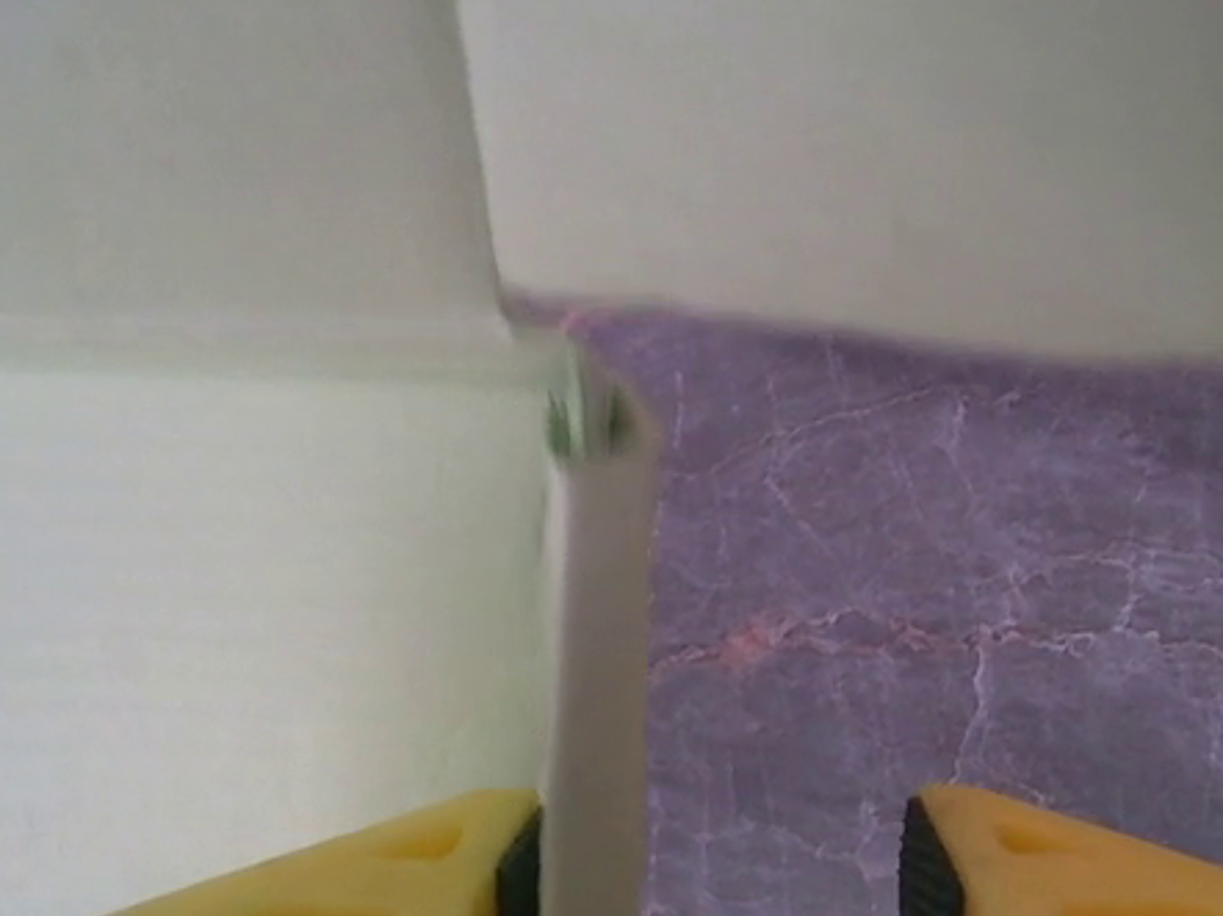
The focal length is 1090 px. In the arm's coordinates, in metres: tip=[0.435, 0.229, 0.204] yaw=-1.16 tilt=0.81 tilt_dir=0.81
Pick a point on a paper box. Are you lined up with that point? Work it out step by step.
Paper box: at (78, 394)
Where the gripper would land if lowered straight down: (1014, 770)
Gap right in the image ≈ -0.103 m
Gap up in the image ≈ 0.054 m
Image right, in the arm's axes = (cos(yaw), sin(yaw)) = (cos(-1.16), sin(-1.16)) = (0.399, -0.917)
Image up, in the arm's axes = (-sin(yaw), cos(yaw)) = (0.917, 0.399)
Move = gap right * image right + gap up * image up = -0.103 * (0.399, -0.917) + 0.054 * (0.917, 0.399) = (0.008, 0.116) m
Goal = tip + move = (0.435, 0.229) + (0.008, 0.116) = (0.443, 0.345) m
Length of the move = sqrt(0.008^2 + 0.116^2) = 0.116 m
Lined up (within 0.02 m)? 0.116 >= 0.02, so no
